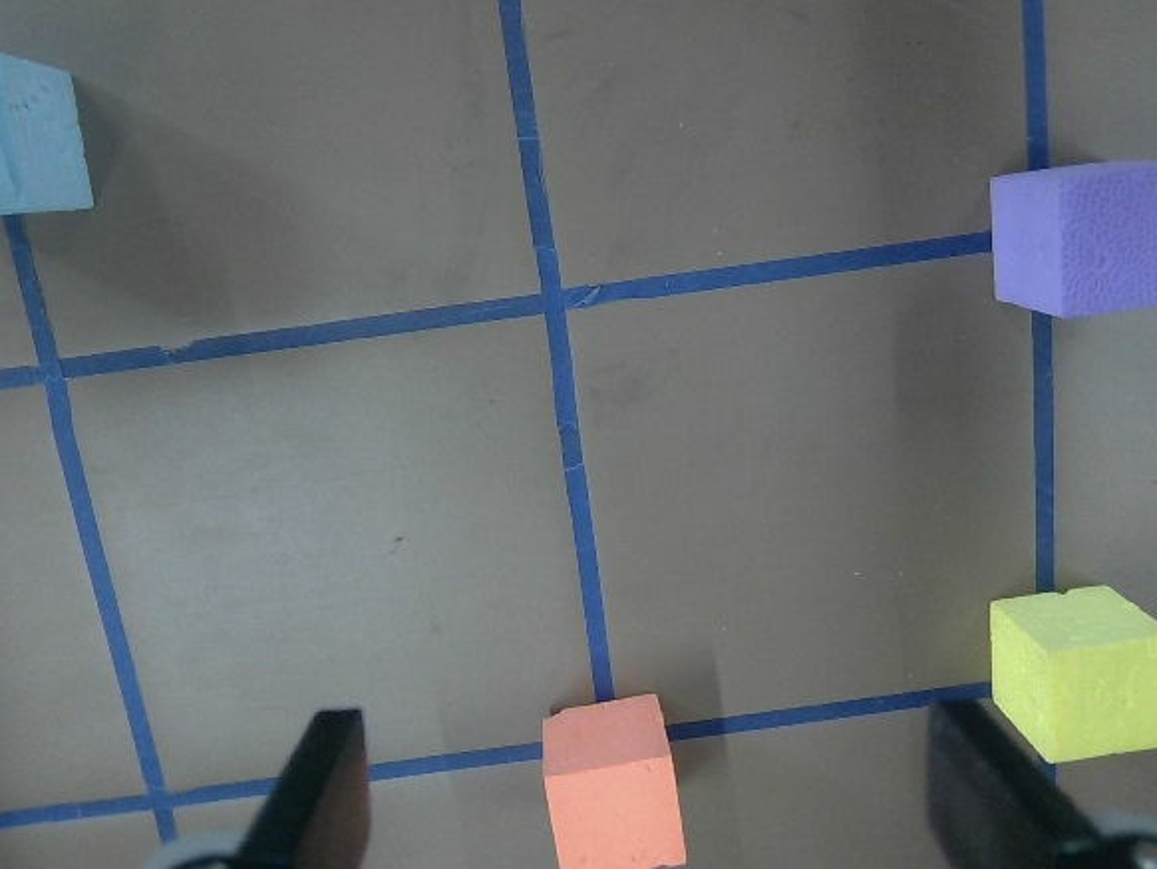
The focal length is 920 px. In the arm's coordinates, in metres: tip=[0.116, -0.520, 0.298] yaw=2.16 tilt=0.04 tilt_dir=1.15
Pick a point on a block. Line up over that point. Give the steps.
Block: at (1082, 661)
Going straight down, the gripper lands at: (584, 419)
Gap right in the image ≈ 0.226 m
Gap up in the image ≈ -0.109 m
Image right, in the arm's axes = (cos(yaw), sin(yaw)) = (cos(2.16), sin(2.16)) = (-0.556, 0.831)
Image up, in the arm's axes = (-sin(yaw), cos(yaw)) = (-0.831, -0.556)
Move = gap right × image right + gap up × image up = 0.226 × (-0.556, 0.831) + (-0.109) × (-0.831, -0.556) = (-0.035, 0.248) m
Goal = tip + move = (0.116, -0.520) + (-0.035, 0.248) = (0.081, -0.272) m
Length of the move = √((-0.035)² + 0.248²) = 0.250 m
Lined up before the move (within 0.02 m)? 0.250 ≥ 0.02, so no
